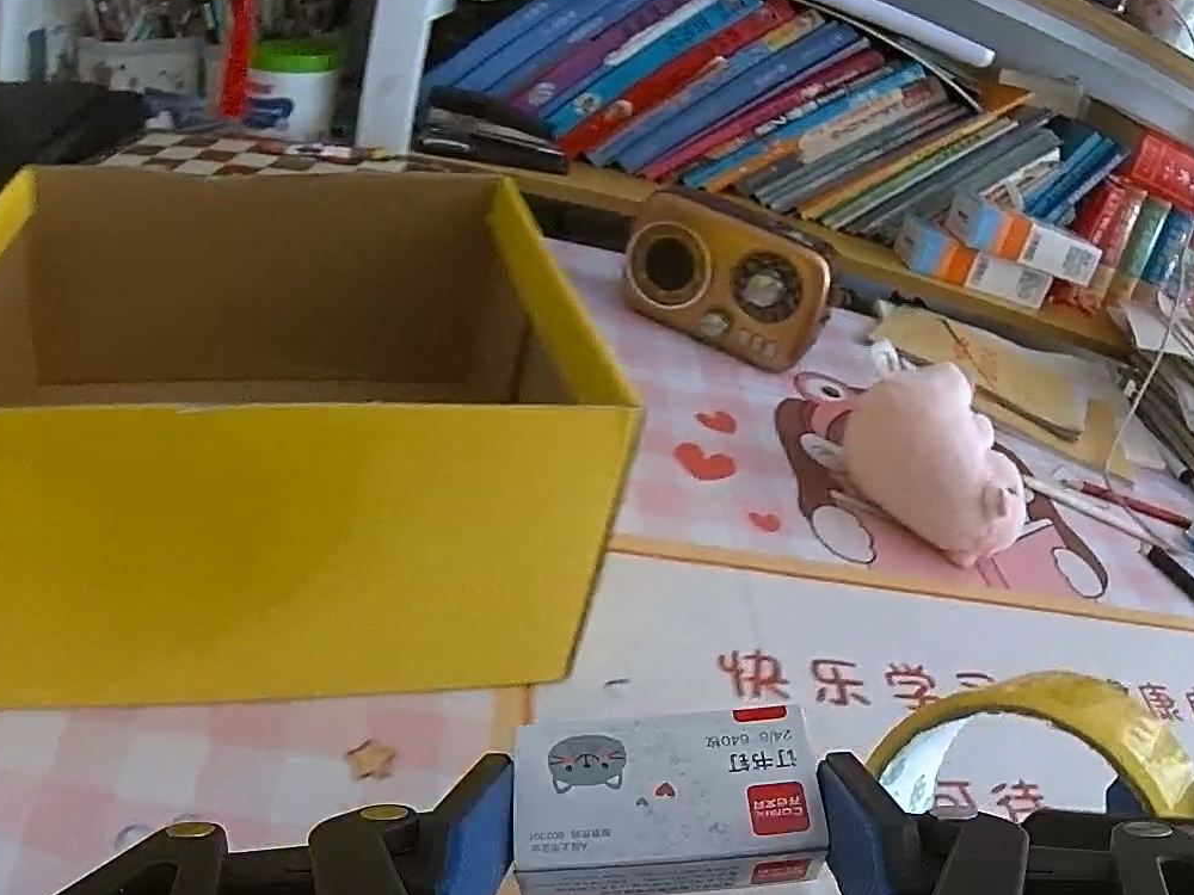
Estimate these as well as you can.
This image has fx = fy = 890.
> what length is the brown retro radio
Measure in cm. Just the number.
14
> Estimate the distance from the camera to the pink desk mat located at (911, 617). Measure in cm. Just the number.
42
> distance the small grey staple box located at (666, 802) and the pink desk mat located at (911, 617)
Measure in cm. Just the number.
31
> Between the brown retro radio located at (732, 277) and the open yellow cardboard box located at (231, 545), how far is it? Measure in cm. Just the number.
40
